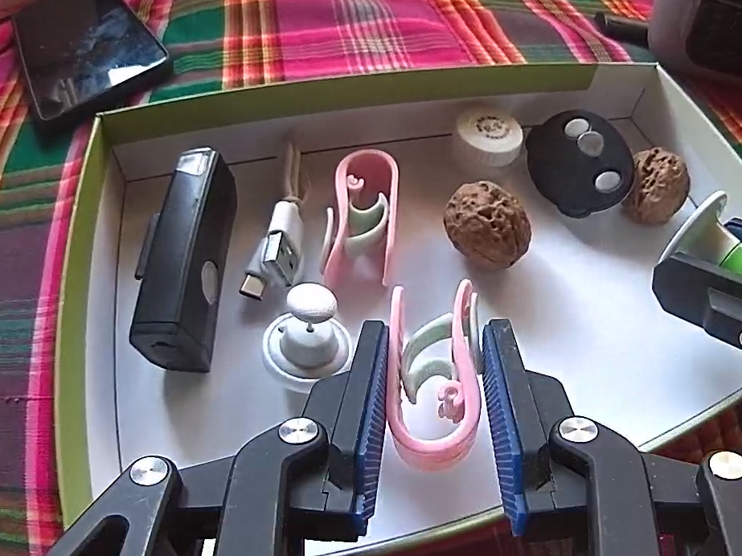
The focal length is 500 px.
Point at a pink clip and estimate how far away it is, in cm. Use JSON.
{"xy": [365, 173], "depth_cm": 16.8}
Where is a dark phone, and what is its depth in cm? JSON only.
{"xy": [84, 49], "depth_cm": 20.8}
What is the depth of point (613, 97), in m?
0.223
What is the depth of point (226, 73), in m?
0.217
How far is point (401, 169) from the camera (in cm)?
19.2
